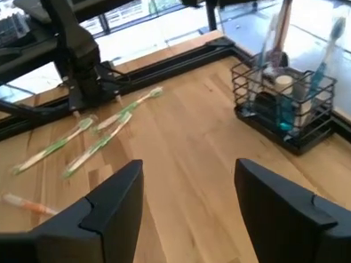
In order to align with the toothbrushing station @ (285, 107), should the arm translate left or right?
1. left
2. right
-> 2. right
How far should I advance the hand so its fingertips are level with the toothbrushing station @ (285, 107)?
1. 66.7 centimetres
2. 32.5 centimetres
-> 2. 32.5 centimetres
